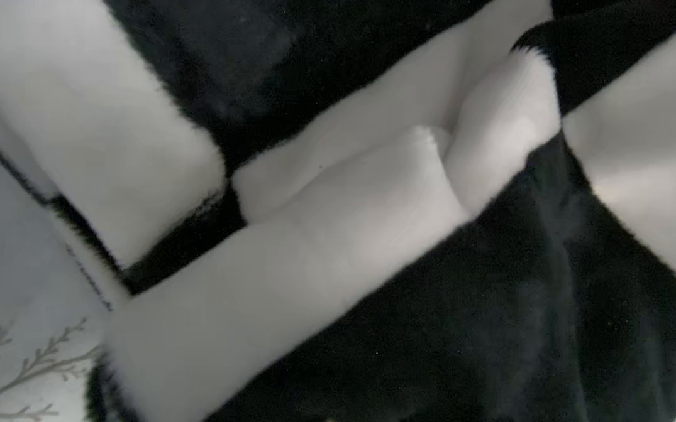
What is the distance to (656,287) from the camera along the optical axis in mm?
117

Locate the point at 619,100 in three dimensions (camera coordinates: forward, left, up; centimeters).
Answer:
(12.0, -8.9, 3.3)

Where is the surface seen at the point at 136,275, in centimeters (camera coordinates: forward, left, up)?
(12.2, 5.1, -1.6)

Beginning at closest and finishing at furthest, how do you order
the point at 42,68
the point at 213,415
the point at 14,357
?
the point at 213,415
the point at 42,68
the point at 14,357

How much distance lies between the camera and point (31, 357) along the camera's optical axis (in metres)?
0.14

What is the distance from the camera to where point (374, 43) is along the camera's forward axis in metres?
0.14

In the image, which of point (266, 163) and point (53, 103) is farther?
point (266, 163)

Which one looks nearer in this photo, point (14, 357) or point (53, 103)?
point (53, 103)

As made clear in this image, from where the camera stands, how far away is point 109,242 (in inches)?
4.67

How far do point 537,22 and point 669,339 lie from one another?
115 mm

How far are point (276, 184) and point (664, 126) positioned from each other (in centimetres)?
12.4

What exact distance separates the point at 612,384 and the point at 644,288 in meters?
0.03

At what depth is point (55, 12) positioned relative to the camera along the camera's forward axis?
11.4cm

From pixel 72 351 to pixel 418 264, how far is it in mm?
107

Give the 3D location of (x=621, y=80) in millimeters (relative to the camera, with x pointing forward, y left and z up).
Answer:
(120, -90, 39)

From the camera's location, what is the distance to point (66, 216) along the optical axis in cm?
12.5

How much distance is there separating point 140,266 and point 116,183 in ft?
0.07

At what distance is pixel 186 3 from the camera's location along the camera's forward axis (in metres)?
0.12

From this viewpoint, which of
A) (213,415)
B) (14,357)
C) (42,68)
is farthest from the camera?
(14,357)

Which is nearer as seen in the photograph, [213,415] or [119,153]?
[213,415]

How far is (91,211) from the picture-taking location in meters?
0.12

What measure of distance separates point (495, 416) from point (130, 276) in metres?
0.10

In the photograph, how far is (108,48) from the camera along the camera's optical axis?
0.382 feet
